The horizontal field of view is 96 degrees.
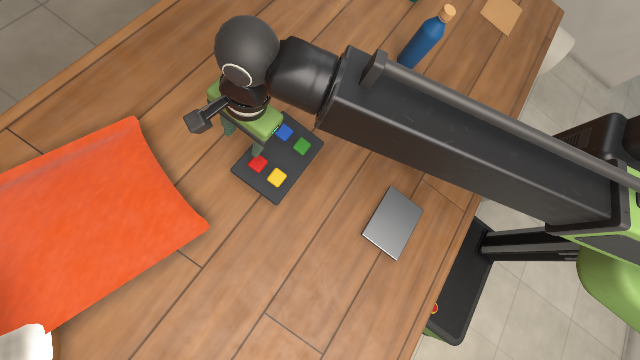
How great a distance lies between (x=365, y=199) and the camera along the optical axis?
0.660 metres

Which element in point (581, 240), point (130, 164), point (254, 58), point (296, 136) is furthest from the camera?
point (296, 136)

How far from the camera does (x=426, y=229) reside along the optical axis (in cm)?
68.2

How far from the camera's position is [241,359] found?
516 mm

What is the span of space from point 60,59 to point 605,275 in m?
2.023

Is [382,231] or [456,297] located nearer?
[382,231]

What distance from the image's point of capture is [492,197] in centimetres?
40.0

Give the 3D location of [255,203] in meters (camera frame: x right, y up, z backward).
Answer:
(-0.131, -0.048, -0.592)

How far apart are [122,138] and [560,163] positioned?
678 millimetres

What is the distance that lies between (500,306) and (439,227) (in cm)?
128.2

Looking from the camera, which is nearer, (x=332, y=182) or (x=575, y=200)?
(x=575, y=200)

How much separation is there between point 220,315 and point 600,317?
7.595ft

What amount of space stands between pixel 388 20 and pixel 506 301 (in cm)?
160.9

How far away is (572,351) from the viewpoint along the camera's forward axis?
1.644 metres

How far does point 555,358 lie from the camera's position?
1603 millimetres

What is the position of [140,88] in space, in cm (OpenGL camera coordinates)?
(-36.3, 18.5, -59.0)

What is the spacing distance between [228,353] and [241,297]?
9.3 centimetres

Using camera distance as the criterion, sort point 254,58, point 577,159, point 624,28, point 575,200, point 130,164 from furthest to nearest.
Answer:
point 624,28 > point 130,164 > point 575,200 > point 577,159 > point 254,58

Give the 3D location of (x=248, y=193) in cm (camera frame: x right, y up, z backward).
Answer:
(-14.6, -2.7, -59.4)

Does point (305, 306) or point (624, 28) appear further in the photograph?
point (624, 28)

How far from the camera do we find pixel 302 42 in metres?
0.316

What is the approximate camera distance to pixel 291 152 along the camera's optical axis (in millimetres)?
625

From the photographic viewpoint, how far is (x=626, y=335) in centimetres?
177.5
